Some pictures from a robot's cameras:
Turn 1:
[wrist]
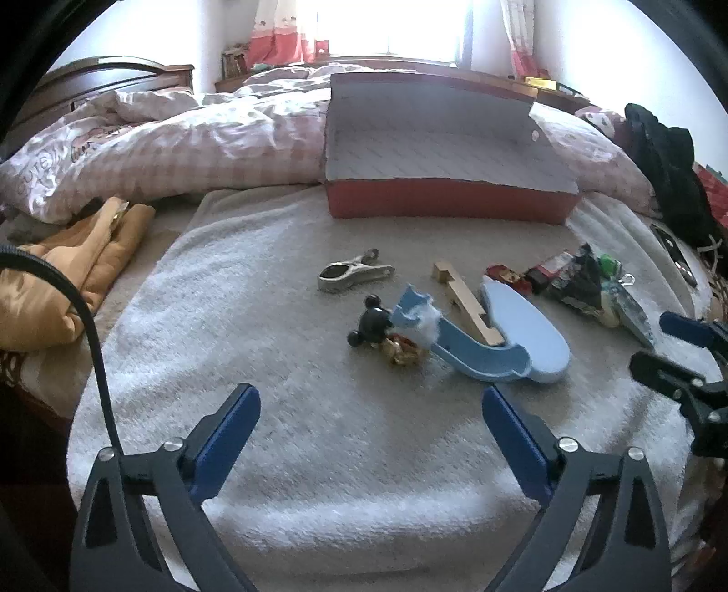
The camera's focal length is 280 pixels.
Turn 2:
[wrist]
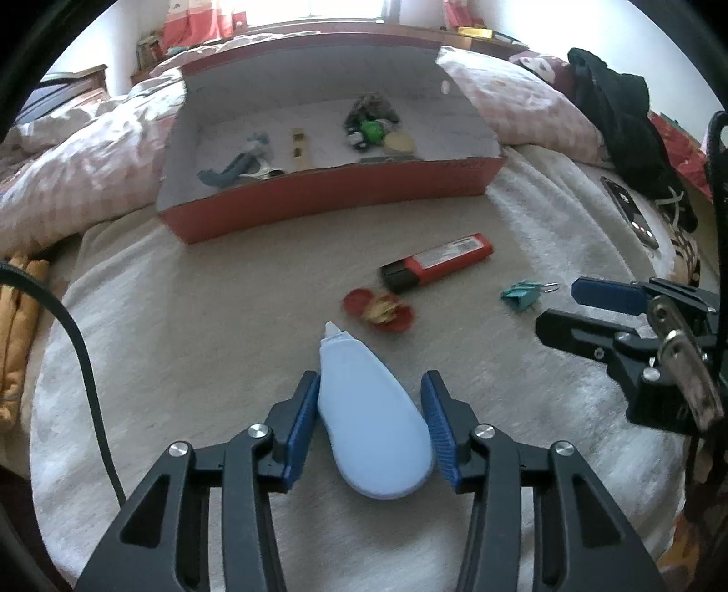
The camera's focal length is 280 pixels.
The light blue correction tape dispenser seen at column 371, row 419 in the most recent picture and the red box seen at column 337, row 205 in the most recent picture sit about 16 centimeters from each other.
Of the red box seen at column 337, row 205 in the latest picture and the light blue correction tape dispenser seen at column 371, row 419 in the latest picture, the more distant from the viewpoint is the red box.
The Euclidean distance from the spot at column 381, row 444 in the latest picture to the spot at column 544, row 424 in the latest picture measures 9 centimeters.
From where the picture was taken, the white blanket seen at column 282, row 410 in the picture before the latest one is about 13 centimeters away.
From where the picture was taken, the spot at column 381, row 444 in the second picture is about 9 centimeters away.
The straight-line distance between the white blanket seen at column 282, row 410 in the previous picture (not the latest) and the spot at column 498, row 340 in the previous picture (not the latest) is 12 centimeters.
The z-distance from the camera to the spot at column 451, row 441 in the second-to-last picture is 11 centimeters.
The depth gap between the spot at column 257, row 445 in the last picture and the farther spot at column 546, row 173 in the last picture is 20 centimeters.
